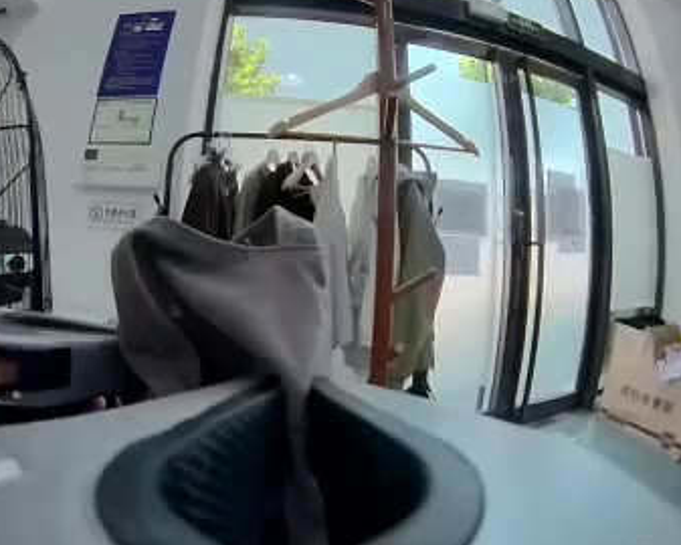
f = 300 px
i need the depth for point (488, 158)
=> About 5.3 feet.
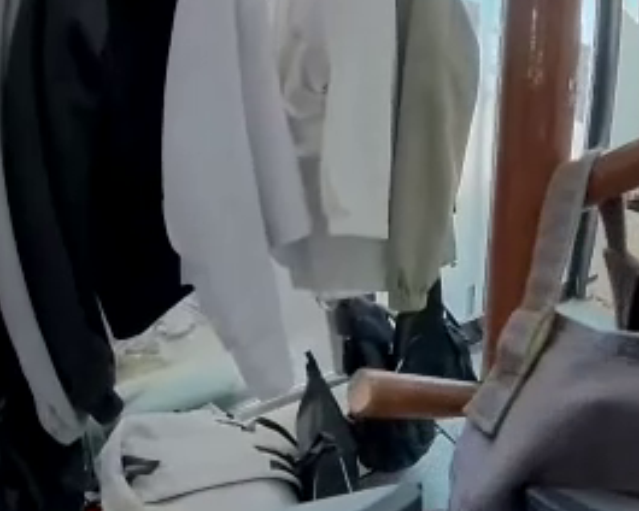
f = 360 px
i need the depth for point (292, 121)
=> About 1.8 feet.
